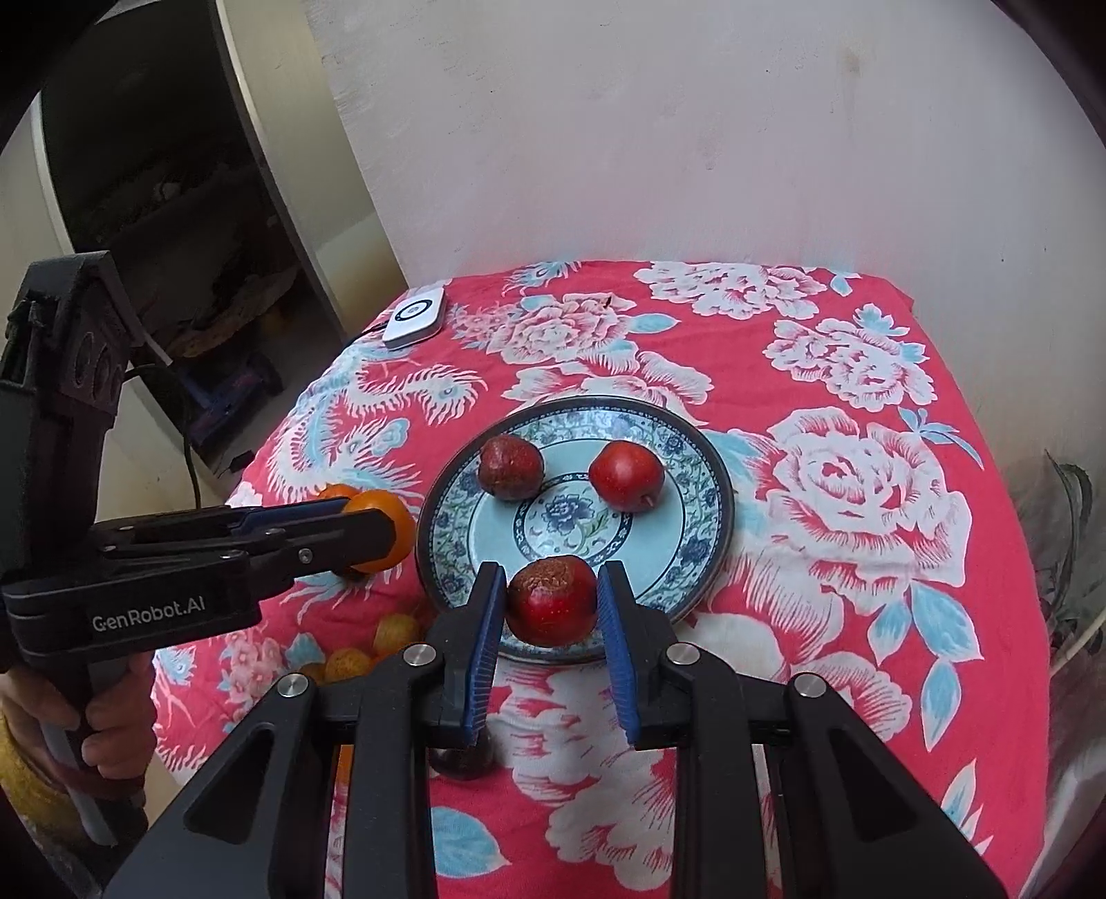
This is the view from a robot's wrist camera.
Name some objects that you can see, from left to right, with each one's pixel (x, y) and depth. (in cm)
- small yellow-brown fruit: [348, 662], 14.9 cm
- small yellow-brown fruit: [395, 631], 16.0 cm
- white electronic device: [420, 315], 38.6 cm
- dark purple fruit: [470, 763], 12.0 cm
- blue floral plate: [671, 554], 17.5 cm
- red floral tablecloth: [878, 551], 14.8 cm

